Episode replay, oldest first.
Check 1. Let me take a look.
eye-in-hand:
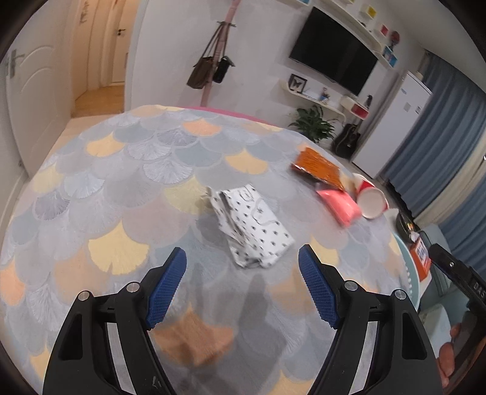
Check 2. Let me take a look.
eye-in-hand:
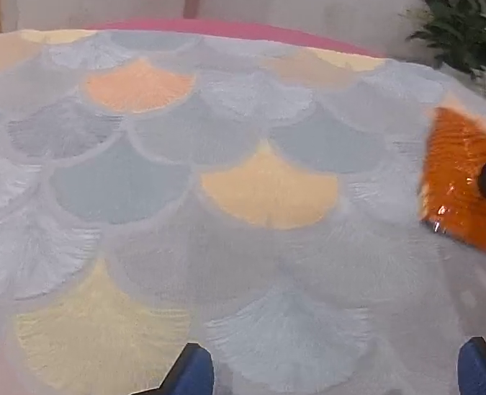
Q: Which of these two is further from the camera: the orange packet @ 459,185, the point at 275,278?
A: orange packet @ 459,185
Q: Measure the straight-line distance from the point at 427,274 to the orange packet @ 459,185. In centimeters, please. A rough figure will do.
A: 5
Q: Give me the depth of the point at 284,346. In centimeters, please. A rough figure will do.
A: 14
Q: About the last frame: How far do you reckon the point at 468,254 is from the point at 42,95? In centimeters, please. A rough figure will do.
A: 22
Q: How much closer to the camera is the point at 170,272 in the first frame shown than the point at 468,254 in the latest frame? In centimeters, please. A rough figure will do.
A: 9
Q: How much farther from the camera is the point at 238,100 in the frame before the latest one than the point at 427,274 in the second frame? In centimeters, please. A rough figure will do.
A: 141
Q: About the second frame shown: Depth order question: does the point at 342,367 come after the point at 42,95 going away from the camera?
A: no
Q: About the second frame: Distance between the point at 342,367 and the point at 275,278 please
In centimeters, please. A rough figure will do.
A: 4
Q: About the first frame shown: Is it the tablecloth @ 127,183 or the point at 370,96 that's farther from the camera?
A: point at 370,96
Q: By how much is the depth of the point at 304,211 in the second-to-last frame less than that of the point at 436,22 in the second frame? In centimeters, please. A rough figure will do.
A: 142
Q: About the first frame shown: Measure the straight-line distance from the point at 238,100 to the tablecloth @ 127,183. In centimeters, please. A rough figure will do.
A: 170
